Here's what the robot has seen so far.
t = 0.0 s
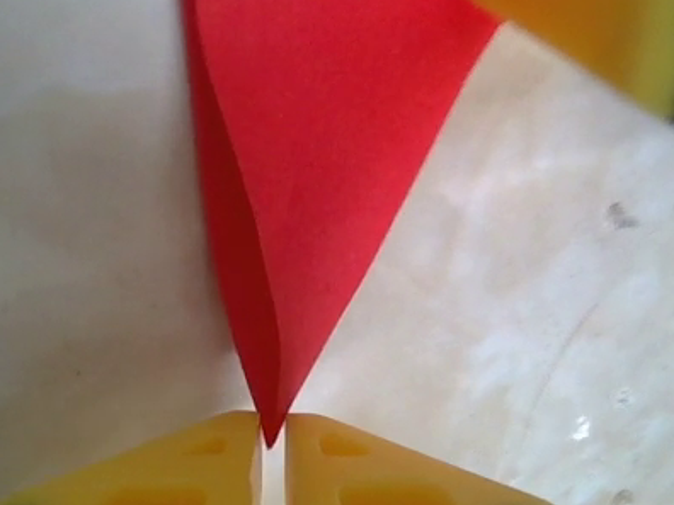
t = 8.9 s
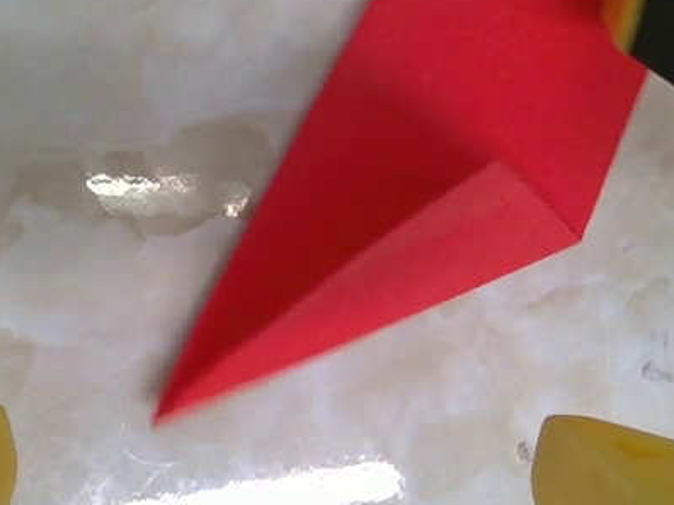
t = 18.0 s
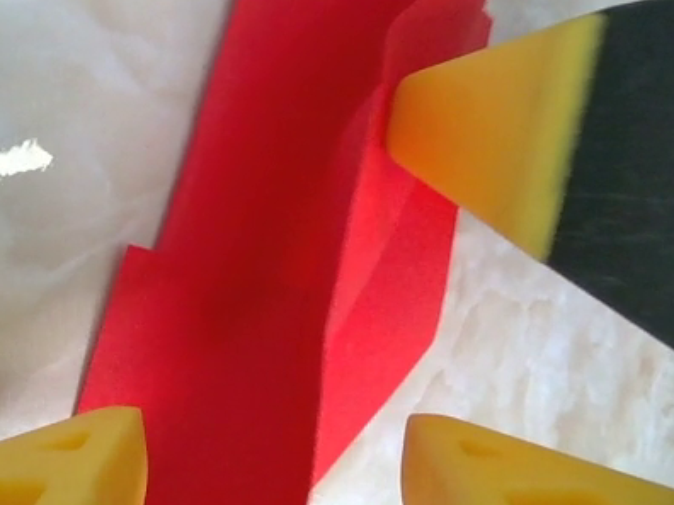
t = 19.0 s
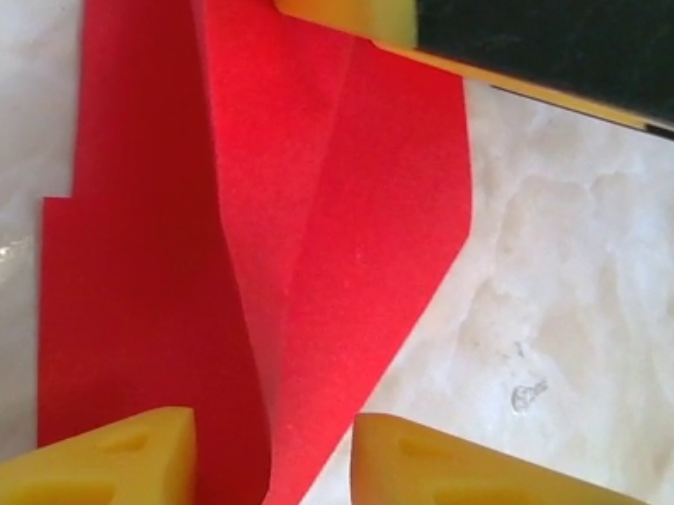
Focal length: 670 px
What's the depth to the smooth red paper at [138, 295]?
~11.1 cm
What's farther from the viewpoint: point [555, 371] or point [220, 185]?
point [555, 371]
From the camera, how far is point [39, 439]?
~10.1 cm
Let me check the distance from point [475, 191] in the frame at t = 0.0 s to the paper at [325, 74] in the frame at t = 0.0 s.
~4.1 cm
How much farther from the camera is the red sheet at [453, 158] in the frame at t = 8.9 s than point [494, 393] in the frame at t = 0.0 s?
4.2 cm
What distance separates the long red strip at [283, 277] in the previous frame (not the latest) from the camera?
~13.1 cm
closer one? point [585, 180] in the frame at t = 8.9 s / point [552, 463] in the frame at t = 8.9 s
point [552, 463] in the frame at t = 8.9 s
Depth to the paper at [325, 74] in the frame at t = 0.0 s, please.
~8.7 cm
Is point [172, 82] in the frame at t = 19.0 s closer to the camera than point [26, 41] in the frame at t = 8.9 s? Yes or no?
yes
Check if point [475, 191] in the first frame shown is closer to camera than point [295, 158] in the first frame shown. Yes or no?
no
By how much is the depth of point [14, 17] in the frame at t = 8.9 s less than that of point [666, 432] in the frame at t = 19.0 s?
7.7 cm
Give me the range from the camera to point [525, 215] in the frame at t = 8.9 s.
~19.8 cm
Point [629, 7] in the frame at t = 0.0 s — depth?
~6.3 cm
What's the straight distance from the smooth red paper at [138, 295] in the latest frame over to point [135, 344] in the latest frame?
~0.8 cm
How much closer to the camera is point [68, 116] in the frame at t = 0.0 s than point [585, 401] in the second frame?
14.4 cm
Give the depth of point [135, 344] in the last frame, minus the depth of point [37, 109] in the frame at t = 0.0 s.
4.1 cm
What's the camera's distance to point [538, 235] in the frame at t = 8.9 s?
~20.1 cm
